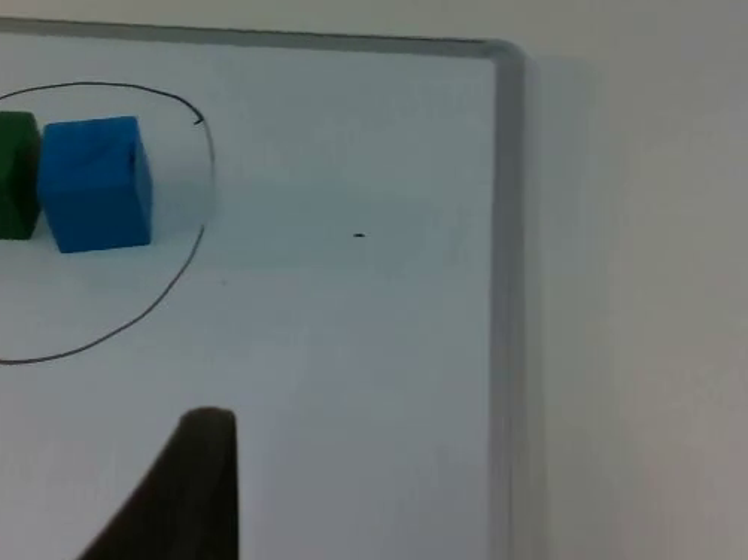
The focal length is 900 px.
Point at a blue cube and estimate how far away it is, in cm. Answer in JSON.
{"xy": [94, 186], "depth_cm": 44.5}
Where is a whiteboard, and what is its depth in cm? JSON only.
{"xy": [337, 313], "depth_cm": 45.1}
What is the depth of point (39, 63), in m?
0.597
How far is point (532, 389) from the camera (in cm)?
41.9
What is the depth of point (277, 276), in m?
0.468
